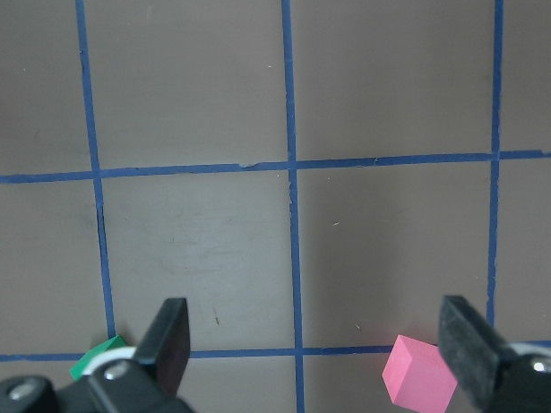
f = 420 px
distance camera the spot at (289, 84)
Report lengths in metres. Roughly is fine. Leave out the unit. 0.48
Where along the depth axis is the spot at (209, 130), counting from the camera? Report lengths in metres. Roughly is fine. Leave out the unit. 0.50
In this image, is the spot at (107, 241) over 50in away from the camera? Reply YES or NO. NO
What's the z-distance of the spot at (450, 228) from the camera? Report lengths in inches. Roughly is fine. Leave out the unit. 20
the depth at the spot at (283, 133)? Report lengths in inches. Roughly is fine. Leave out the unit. 19
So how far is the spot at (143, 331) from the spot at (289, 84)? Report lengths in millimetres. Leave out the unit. 356
